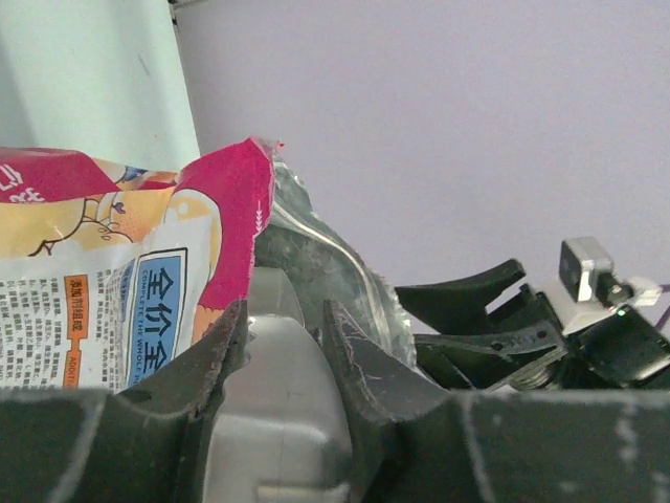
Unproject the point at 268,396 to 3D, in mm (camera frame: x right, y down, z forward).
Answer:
(-13, 27, 84)

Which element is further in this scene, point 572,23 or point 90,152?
point 572,23

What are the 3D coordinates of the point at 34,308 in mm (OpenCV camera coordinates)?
(-162, 31, 228)

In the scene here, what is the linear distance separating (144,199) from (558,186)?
2.042 feet

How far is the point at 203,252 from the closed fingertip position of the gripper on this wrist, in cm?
6.2

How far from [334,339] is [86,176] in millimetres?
226

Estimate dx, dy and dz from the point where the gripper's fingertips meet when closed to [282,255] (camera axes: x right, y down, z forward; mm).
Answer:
(-10, -16, 66)

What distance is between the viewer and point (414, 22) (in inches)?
25.49

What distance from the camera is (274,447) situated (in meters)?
0.07

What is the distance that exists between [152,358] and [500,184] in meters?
0.61

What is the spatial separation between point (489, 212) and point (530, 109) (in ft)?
0.51

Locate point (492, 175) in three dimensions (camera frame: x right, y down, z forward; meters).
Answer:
(0.233, -0.113, 0.694)

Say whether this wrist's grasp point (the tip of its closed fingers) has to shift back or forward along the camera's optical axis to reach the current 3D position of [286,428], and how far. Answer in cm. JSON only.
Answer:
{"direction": "back", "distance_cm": 7.4}

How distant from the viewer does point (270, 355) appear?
0.350ft

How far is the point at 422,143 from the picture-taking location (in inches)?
27.46

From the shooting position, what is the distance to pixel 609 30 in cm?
61.0

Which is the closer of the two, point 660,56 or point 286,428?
point 286,428

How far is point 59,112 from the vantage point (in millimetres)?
422

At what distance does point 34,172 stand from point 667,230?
30.32 inches

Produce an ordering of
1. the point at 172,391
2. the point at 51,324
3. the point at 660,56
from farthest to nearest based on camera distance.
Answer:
1. the point at 660,56
2. the point at 51,324
3. the point at 172,391

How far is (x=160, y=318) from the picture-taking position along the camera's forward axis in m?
0.20

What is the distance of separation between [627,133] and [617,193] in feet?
0.27

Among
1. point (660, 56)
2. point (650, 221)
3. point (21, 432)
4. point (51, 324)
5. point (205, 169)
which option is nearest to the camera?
point (21, 432)

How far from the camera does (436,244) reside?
2.442 ft

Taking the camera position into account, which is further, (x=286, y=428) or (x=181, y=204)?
(x=181, y=204)

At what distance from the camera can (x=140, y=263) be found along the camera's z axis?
8.30 inches

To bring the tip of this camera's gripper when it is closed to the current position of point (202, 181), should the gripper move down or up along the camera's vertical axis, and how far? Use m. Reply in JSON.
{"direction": "up", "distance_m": 0.049}
